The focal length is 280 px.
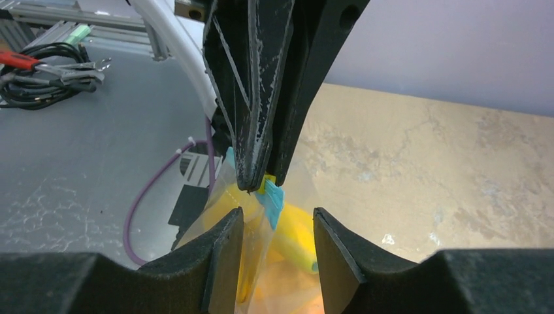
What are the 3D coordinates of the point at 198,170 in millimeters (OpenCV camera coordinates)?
(-131, 15, 447)

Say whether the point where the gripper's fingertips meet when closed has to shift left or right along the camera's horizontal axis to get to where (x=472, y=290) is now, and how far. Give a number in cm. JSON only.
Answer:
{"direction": "right", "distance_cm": 2.3}

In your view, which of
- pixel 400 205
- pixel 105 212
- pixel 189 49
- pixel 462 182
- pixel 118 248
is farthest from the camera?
pixel 462 182

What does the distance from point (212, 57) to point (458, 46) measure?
1.870 ft

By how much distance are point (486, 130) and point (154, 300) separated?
663mm

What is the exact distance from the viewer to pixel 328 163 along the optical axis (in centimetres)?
48.1

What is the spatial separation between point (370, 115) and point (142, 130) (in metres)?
0.424

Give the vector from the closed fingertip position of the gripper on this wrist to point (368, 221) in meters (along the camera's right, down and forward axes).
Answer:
(0.129, 0.063, 0.270)

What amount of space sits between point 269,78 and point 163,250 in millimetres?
336

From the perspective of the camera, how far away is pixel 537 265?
0.033 m

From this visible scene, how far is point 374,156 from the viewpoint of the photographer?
0.495 metres

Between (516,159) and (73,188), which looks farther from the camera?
(516,159)

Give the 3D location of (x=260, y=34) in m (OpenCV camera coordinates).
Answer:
(-0.008, -0.045, 0.101)

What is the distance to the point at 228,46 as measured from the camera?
126mm

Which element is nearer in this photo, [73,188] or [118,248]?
[118,248]

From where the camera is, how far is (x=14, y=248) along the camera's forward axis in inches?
14.17

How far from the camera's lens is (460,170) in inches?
19.14

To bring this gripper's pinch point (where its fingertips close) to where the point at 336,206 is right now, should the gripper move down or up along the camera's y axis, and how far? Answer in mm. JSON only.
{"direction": "down", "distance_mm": 43}

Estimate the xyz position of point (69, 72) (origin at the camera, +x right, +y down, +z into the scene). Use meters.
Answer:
(-0.394, -0.164, 0.519)

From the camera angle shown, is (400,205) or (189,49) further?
(400,205)

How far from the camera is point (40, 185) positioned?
0.416 metres

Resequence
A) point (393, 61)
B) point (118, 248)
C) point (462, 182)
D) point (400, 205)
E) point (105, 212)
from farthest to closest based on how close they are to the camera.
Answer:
point (393, 61)
point (462, 182)
point (400, 205)
point (105, 212)
point (118, 248)

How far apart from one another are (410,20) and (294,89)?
520mm

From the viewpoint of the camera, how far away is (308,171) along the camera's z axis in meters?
0.470

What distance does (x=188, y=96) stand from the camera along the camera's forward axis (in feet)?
1.809

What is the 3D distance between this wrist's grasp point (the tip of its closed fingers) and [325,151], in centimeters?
36.0
